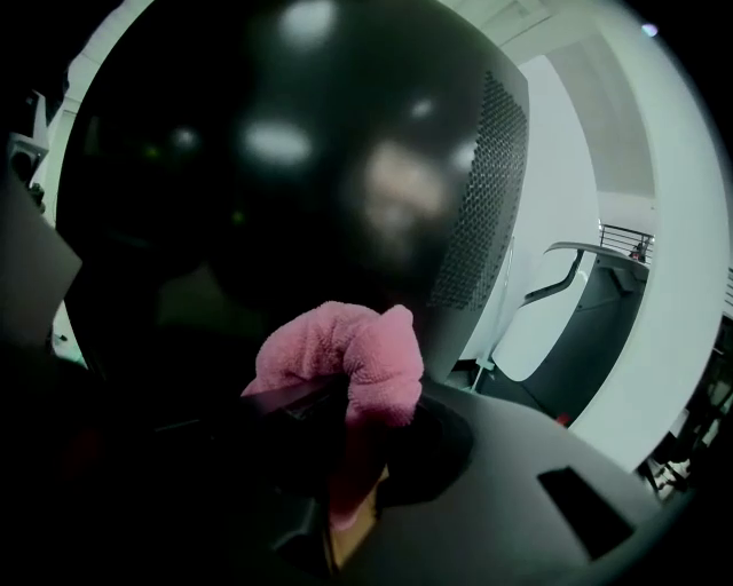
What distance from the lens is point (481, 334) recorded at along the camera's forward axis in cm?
105.7

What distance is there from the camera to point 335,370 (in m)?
0.10

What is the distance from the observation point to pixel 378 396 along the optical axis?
0.07 metres

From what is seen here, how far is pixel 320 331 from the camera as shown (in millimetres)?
97

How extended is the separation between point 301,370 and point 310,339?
0.02 meters

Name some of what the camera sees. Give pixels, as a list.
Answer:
- pink cloth [343,354]

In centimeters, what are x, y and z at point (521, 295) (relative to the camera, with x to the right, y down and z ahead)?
(108.3, 4.1, 94.5)

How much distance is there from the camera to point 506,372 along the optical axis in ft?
2.54

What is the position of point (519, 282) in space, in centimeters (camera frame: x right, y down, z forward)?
(105.4, -5.2, 94.1)

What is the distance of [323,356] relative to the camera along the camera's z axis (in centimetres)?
9.5

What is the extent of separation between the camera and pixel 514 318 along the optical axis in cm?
85.7

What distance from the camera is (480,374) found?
94.3cm
